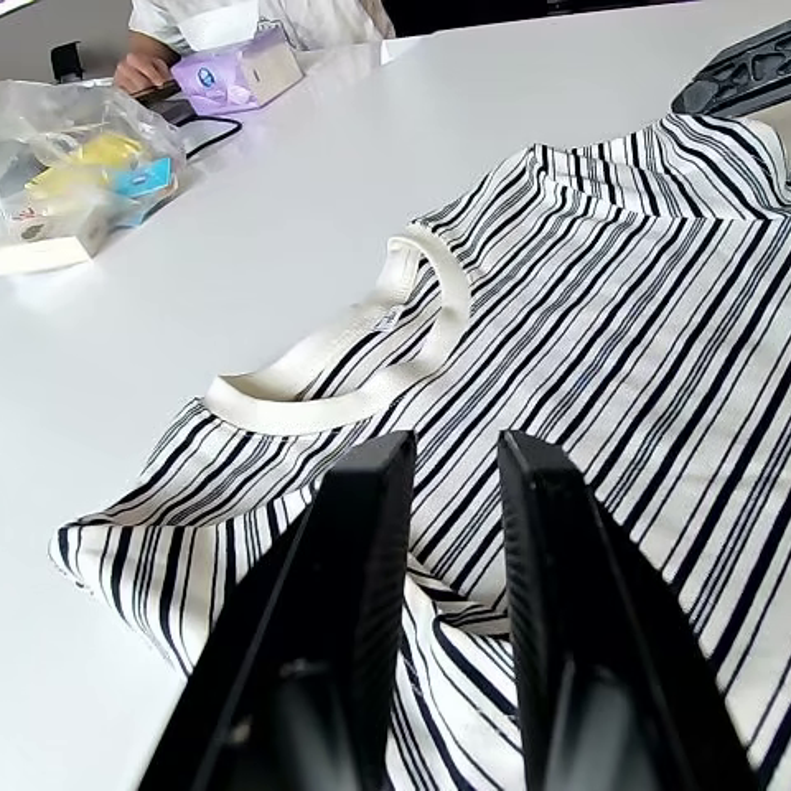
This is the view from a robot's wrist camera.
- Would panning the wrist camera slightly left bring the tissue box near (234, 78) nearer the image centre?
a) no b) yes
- b
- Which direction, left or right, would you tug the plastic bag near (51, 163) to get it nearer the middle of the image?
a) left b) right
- b
